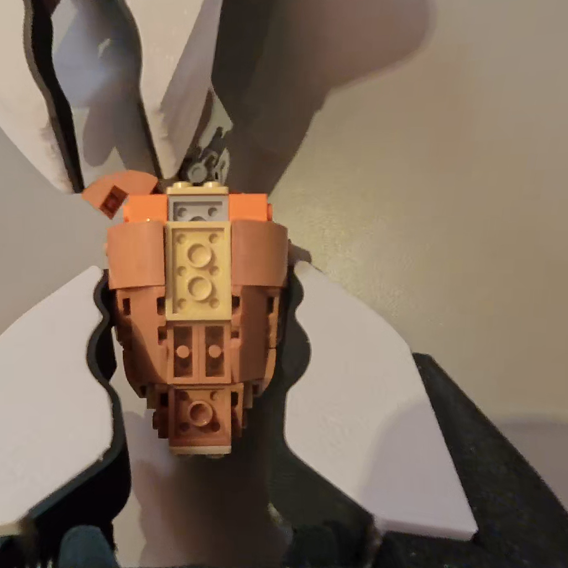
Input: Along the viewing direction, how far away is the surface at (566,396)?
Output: around 5.2 inches
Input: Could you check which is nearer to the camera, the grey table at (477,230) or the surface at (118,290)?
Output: the surface at (118,290)
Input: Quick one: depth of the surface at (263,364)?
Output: around 4.6 inches
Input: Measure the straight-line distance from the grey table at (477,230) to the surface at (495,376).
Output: around 1.6 inches
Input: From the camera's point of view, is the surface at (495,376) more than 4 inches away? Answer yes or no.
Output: yes
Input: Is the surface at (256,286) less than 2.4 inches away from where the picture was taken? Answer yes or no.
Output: no
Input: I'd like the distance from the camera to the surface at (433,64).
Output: around 6.0 inches
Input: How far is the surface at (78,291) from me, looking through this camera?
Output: around 4.1 inches
